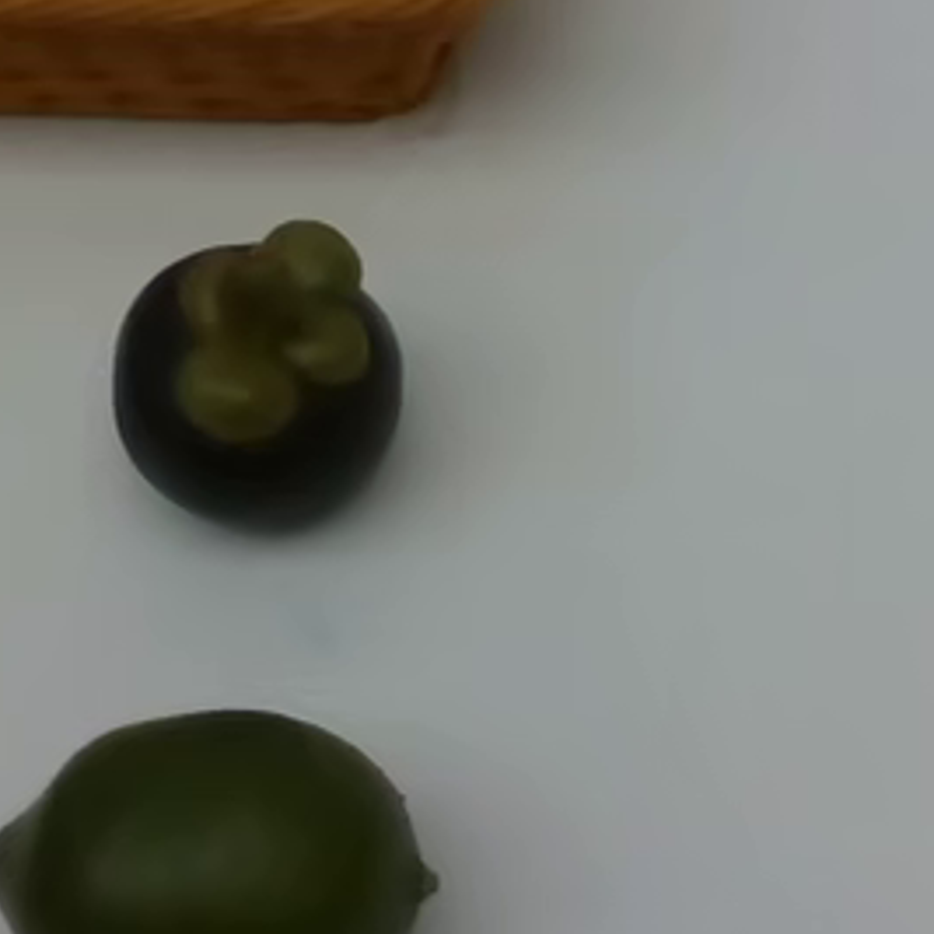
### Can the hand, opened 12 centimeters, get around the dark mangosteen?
Yes

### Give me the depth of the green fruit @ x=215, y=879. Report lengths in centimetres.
36.1

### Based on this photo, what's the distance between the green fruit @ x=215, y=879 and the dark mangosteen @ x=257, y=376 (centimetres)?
11.1

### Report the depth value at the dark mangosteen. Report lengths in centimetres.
43.5

